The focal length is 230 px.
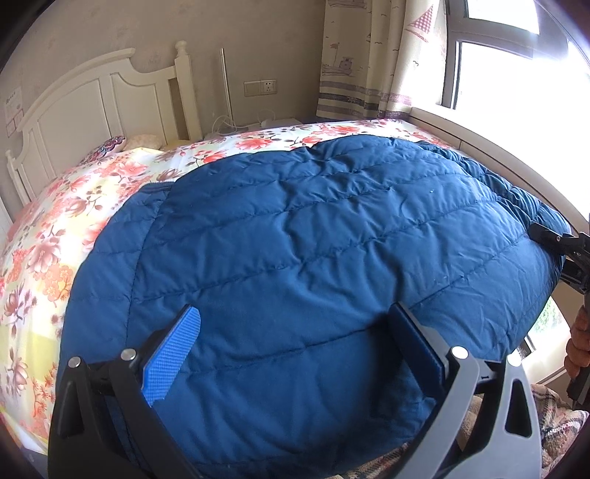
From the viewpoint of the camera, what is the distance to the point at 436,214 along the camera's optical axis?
0.152 metres

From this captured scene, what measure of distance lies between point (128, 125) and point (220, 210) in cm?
122.1

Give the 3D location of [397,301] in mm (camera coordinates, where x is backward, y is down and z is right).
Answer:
(-101, 29, 51)

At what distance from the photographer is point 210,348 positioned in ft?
0.331

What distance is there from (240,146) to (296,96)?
0.908 meters

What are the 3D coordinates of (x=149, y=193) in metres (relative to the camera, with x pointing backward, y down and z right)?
(-0.240, -0.061, -0.182)

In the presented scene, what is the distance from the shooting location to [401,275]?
12.0 centimetres

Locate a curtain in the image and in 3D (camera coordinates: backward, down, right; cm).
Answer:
[365,55], at (-66.1, -76.4, 29.2)

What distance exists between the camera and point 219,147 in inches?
17.53

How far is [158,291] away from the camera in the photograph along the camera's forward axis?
12.5 cm

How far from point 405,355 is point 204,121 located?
128.1 cm

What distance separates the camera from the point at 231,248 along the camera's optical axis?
5.68 inches

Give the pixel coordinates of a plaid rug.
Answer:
(553, 424)

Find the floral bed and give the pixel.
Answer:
(55, 228)

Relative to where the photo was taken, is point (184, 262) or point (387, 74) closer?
point (184, 262)

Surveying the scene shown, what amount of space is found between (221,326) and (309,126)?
0.553 metres

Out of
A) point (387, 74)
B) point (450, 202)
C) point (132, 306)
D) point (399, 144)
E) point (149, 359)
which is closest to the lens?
point (149, 359)

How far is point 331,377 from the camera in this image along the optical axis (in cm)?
9.1

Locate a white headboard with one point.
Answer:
[96,100]

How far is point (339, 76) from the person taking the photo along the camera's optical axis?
0.802m

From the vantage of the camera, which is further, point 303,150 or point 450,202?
point 303,150
